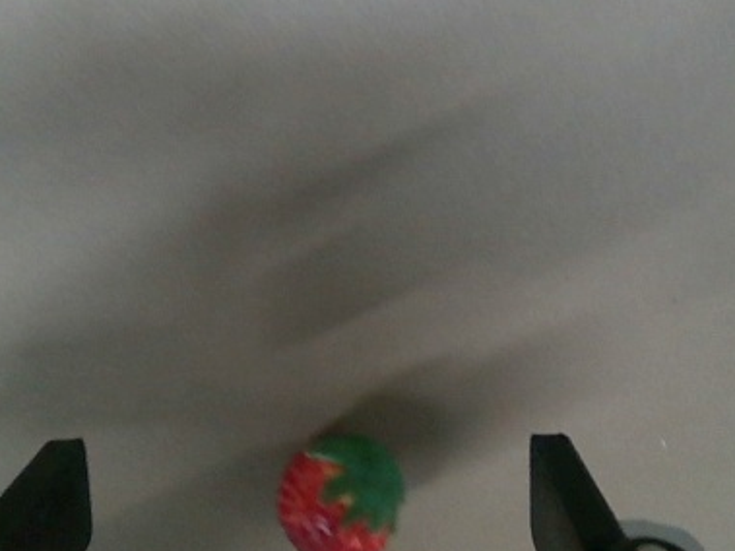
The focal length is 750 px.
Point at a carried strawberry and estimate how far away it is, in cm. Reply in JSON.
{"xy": [344, 489], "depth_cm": 18.9}
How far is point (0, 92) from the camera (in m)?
0.174
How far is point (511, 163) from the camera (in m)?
0.189
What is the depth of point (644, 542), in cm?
10.7
